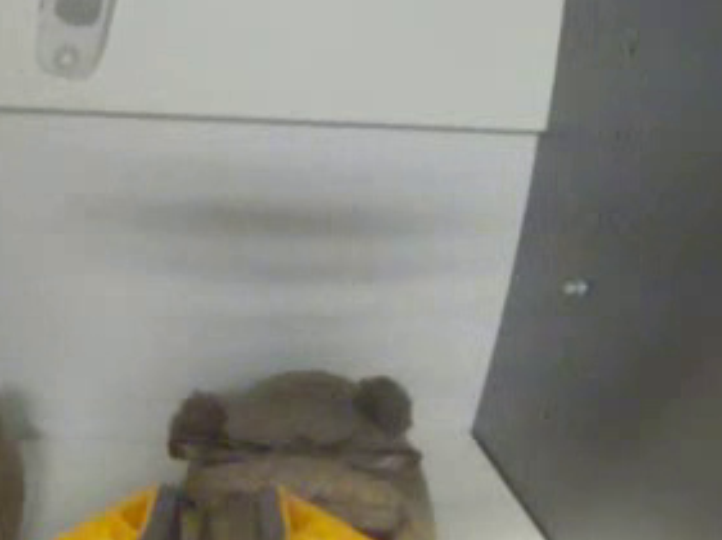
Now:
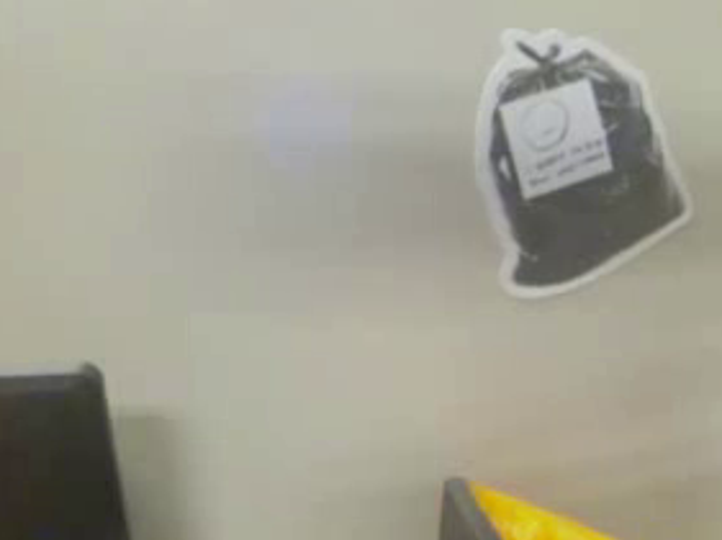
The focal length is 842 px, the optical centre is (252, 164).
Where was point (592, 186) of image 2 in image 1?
out of view
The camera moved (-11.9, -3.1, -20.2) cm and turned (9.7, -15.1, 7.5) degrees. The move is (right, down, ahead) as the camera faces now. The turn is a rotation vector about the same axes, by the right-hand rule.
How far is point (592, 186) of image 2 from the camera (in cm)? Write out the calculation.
Match in image 1: out of view, so can't triangulate
Depth by eye ≈ 15.5 cm
